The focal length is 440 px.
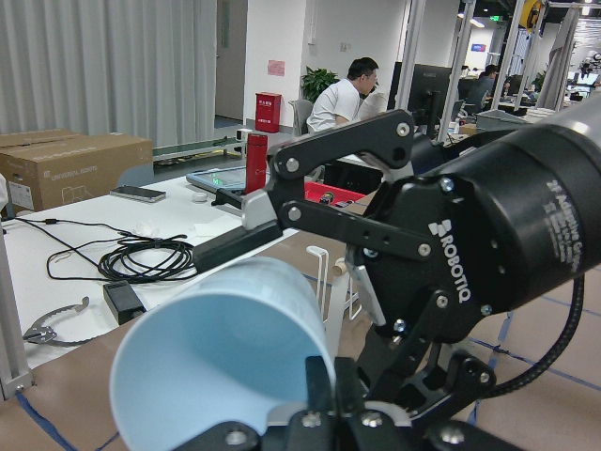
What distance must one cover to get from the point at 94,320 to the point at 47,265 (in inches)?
10.06

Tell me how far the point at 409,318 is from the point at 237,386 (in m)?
0.084

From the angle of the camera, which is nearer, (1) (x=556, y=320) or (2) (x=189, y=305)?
(2) (x=189, y=305)

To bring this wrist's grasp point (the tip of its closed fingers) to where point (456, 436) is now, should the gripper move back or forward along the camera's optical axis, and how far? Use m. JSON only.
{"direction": "back", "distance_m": 0.057}

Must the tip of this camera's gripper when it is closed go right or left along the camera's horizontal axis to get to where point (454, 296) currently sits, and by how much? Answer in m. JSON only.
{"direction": "right", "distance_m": 0.056}

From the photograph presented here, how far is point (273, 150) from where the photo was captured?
0.567 feet

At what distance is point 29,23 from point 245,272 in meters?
3.805

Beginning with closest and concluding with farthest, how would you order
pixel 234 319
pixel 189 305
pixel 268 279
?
1. pixel 268 279
2. pixel 189 305
3. pixel 234 319

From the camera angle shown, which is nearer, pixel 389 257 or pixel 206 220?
pixel 389 257

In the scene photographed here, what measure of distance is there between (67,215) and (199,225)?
35.7 centimetres

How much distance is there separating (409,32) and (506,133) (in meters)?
1.156

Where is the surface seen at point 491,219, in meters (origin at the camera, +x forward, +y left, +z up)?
(0.176, -0.076, 0.003)

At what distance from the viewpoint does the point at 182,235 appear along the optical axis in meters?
1.125

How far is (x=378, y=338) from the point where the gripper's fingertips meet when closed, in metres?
0.046

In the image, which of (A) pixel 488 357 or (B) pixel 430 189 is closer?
(B) pixel 430 189

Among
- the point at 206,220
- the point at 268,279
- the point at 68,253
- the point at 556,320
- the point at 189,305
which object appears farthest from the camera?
the point at 206,220

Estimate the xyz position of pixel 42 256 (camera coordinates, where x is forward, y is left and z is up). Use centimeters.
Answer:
(96.6, 57.8, -6.4)

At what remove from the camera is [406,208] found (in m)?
0.185

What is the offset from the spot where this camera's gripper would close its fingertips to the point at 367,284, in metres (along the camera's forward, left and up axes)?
(0.026, -0.015, 0.033)

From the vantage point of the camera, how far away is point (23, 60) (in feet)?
10.280

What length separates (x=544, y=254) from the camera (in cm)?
17.4

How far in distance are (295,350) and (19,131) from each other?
3.754 metres

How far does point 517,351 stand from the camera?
67.4 centimetres

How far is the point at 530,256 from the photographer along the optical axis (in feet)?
0.567

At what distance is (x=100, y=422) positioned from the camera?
0.479 m

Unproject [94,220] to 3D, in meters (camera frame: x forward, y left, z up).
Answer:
(1.173, 0.561, 0.019)

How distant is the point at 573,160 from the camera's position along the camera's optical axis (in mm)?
180
